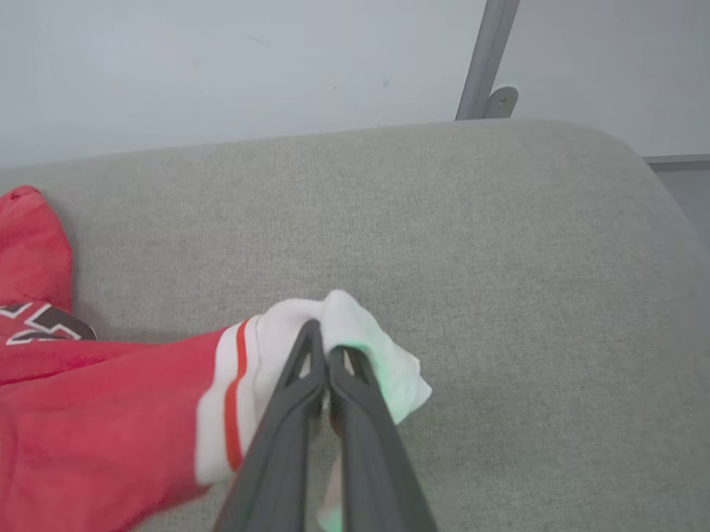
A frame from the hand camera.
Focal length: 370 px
Calculate the distance from the point at (553,211) to the pale wall at (140,74). Reply in plain English. Straight line: 462mm.
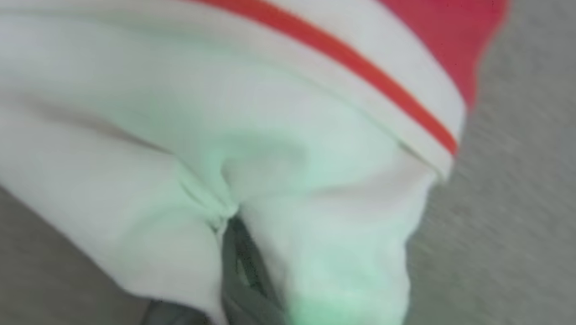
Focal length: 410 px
Calculate the distance from the point at (45,248) to the point at (521,308). Reply in plain English. Straight line: 135mm.
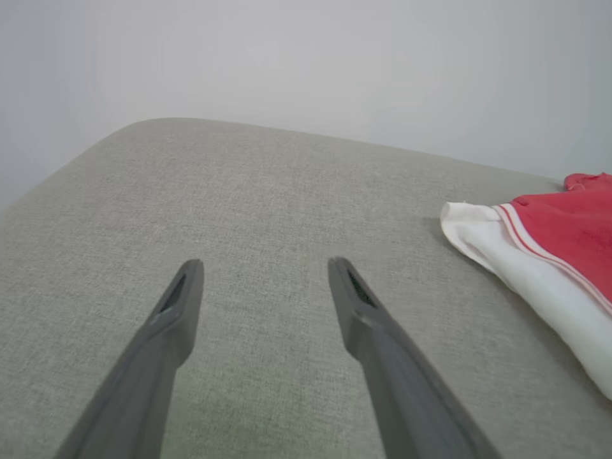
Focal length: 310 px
Calculate the distance from the pale wall at (269,57) to the point at (125,50). Reply in plain English. Straight line: 238mm.
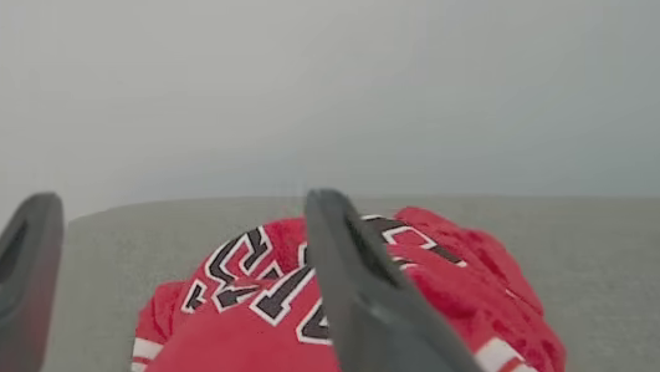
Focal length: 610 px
Calculate the distance from the point at (247,4) to the point at (293,101). Reply in plain English. Straight line: 100mm.
